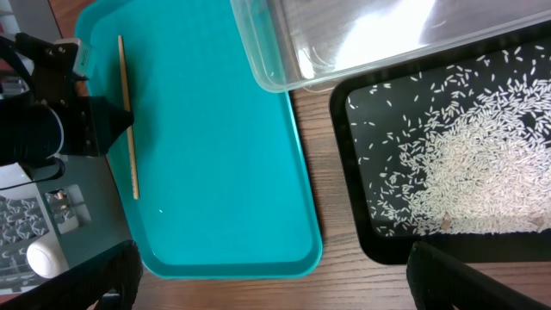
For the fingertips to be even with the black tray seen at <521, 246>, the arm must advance 13 centimeters.
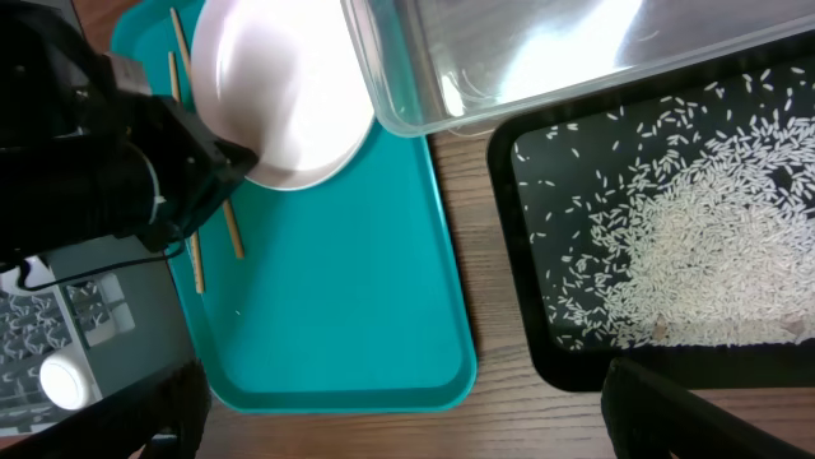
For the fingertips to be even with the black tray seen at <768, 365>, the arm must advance 13 centimeters.
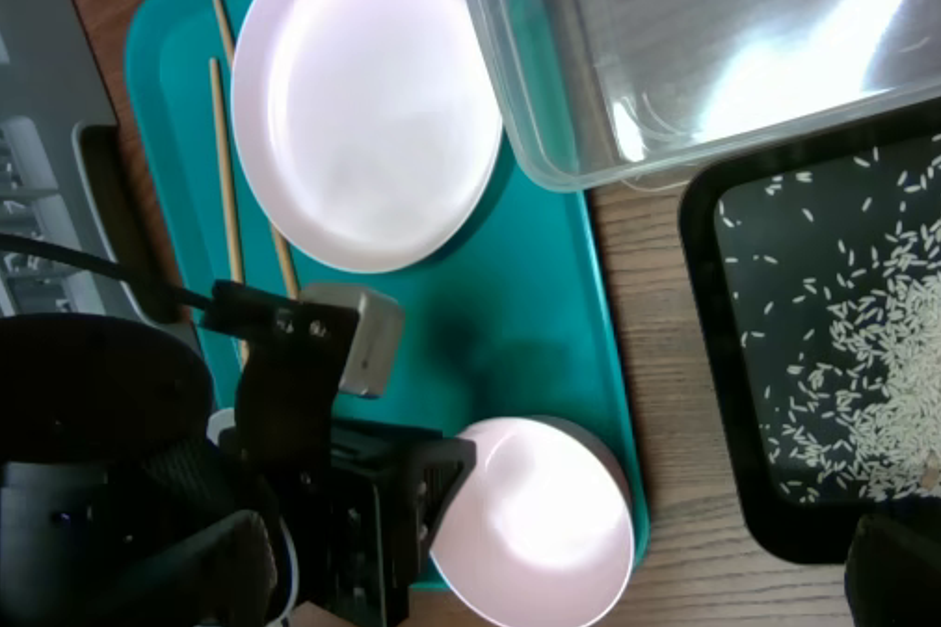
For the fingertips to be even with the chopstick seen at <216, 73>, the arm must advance 35 centimeters.
